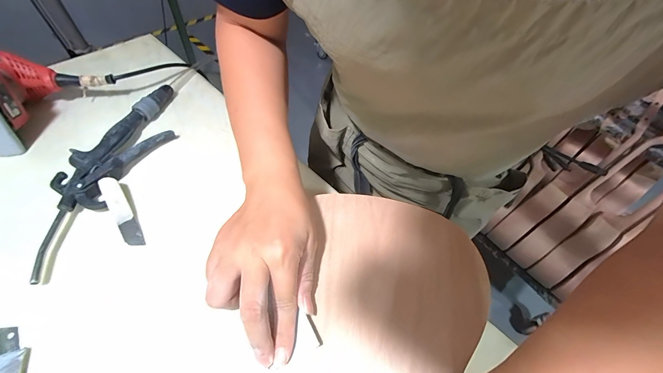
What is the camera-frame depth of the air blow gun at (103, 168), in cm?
38.2
